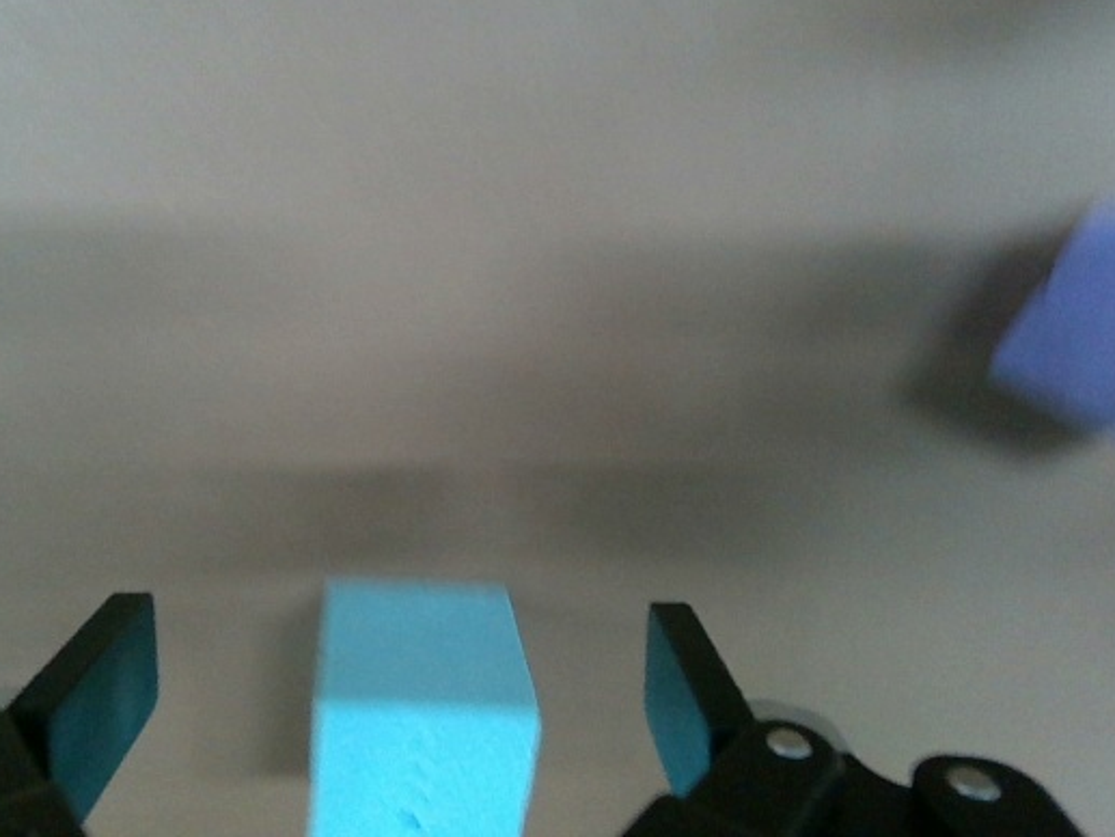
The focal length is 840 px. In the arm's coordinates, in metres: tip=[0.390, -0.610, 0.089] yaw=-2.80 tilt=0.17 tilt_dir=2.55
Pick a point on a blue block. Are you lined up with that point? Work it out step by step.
Blue block: at (428, 712)
Going straight down, the gripper lands at: (390, 459)
Gap right in the picture ≈ 0.007 m
Gap up in the picture ≈ -0.047 m
Picture right, in the arm's axes = (cos(yaw), sin(yaw)) = (cos(-2.80), sin(-2.80)) = (-0.942, -0.335)
Picture up, in the arm's axes = (-sin(yaw), cos(yaw)) = (0.335, -0.942)
Move = gap right × picture right + gap up × picture up = 0.007 × (-0.942, -0.335) + (-0.047) × (0.335, -0.942) = (-0.022, 0.042) m
Goal = tip + move = (0.390, -0.610) + (-0.022, 0.042) = (0.368, -0.568) m
Length of the move = √((-0.022)² + 0.042²) = 0.047 m
Lined up (within 0.02 m)? 0.047 ≥ 0.02, so no
